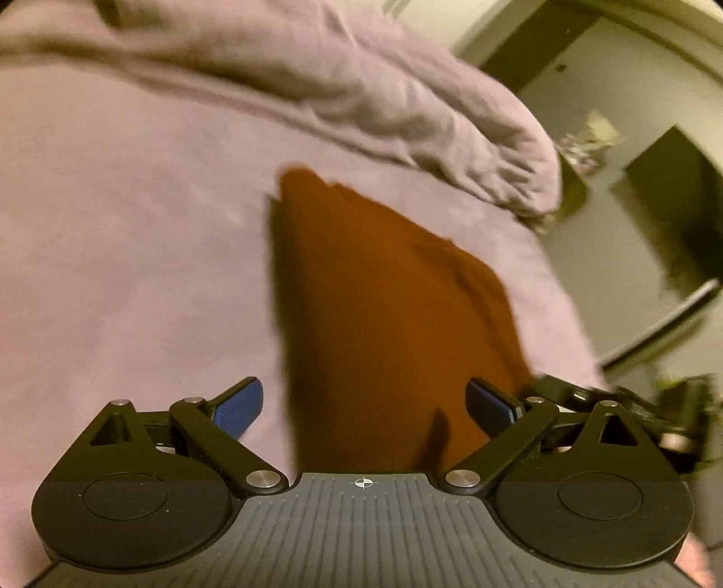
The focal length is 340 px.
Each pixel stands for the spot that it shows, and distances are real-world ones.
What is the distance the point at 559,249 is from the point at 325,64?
2.074 metres

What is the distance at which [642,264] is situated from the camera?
141.1 cm

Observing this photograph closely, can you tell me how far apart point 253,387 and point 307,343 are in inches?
3.19

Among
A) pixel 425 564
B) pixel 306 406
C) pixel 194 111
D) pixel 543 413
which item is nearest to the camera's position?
pixel 425 564

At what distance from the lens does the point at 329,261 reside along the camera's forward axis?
0.727 feet

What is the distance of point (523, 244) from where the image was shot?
1.952 ft

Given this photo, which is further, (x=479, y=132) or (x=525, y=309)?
(x=479, y=132)

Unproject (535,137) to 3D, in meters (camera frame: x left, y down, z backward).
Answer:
(-0.371, -0.343, -0.599)

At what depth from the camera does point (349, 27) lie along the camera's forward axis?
450 mm

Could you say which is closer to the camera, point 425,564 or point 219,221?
point 425,564

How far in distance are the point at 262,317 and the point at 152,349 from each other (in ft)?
0.243

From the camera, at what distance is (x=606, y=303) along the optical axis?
5.153ft

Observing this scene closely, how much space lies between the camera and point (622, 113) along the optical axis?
1557mm

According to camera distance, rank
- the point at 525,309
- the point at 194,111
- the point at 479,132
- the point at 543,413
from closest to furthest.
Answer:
1. the point at 543,413
2. the point at 194,111
3. the point at 525,309
4. the point at 479,132

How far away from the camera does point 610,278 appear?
1578mm

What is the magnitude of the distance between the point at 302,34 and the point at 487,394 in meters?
0.436

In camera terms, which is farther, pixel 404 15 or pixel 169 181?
pixel 404 15

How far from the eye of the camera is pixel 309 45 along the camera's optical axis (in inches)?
12.99

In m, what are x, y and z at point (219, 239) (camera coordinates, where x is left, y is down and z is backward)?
(0.100, -0.041, -0.222)

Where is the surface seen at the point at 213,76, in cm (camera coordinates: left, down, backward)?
(17.6, -26.3, -31.1)

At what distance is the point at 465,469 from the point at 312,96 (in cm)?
42.4

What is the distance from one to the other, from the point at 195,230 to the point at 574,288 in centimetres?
210.7

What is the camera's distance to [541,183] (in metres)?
0.628
